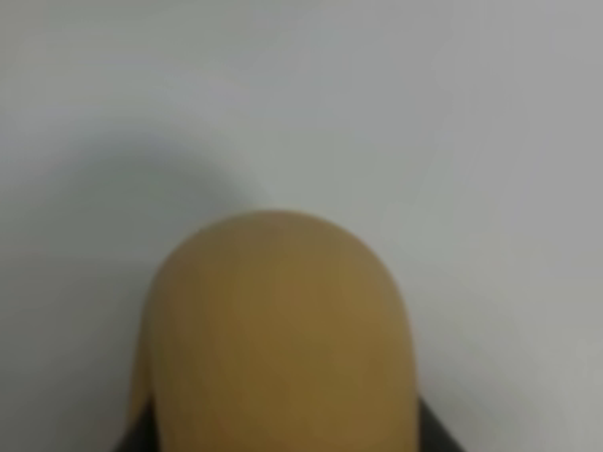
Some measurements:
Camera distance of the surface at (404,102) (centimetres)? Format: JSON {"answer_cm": 15}
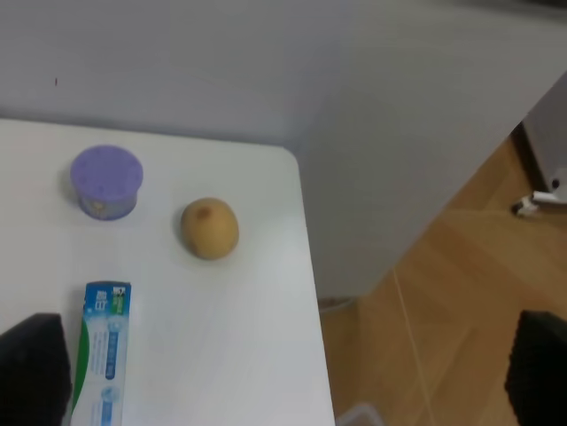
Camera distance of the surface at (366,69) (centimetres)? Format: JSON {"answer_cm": 64}
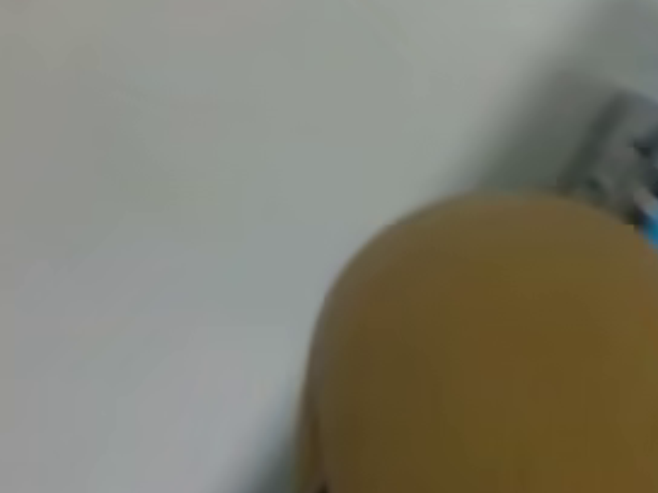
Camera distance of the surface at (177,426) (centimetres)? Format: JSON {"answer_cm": 32}
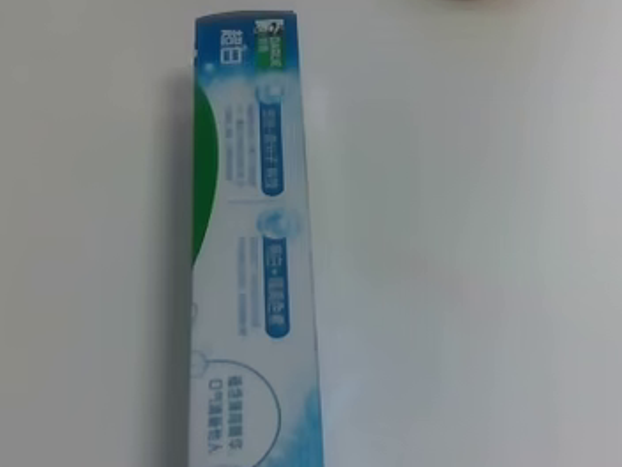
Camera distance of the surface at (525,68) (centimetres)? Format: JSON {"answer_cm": 48}
